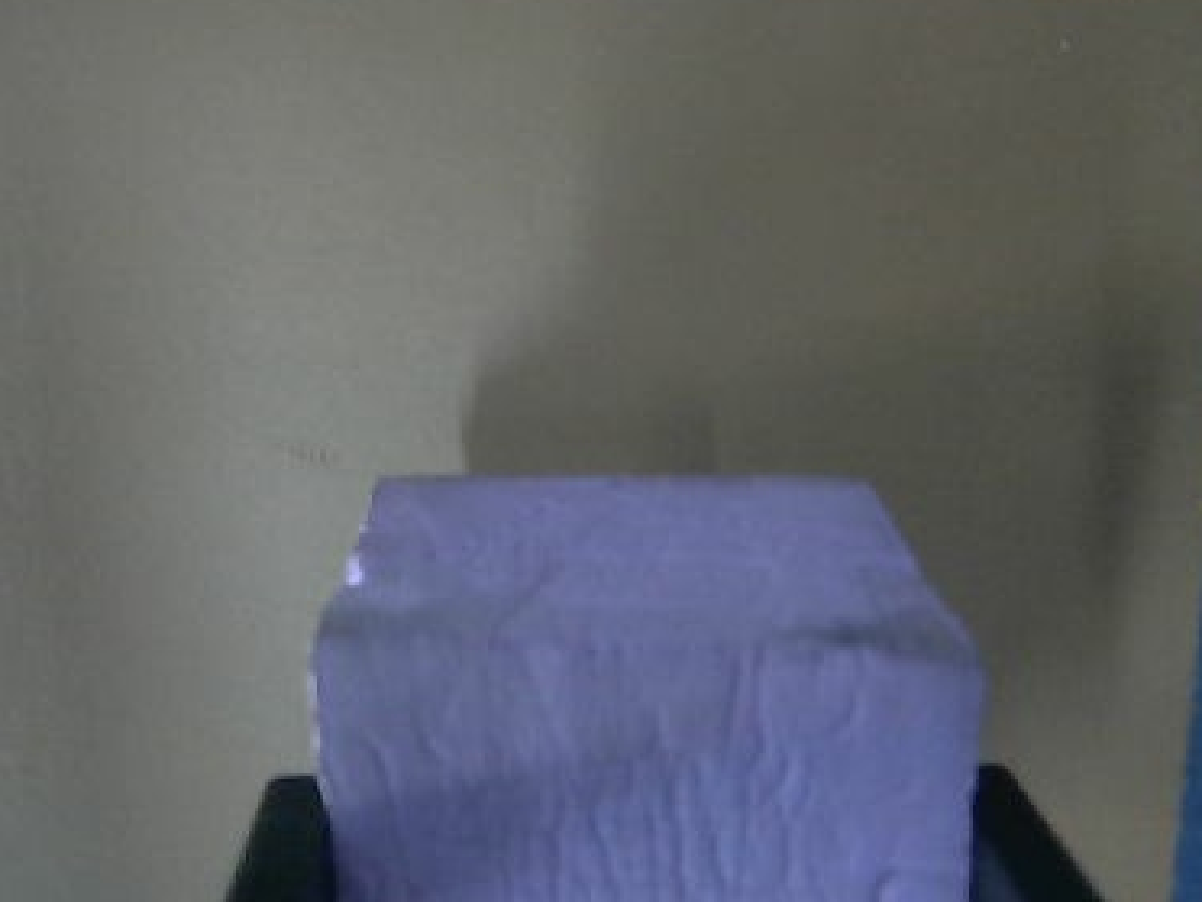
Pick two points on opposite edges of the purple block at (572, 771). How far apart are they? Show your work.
True size ≈ 5.9 cm
Opposite edges: (321, 771), (974, 771)
Apparent size = 974 - 321 = 653 px
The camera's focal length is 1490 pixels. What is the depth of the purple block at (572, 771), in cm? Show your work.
Depth = focal length × true size / apparent size = 1490 × 5.9 / 653 = 13.5 cm
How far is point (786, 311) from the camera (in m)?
0.203
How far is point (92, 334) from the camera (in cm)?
21.5
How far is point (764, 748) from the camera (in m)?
0.136
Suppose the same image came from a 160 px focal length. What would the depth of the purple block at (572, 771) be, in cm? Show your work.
Depth = focal length × true size / apparent size = 160 × 5.9 / 653 = 1.4 cm
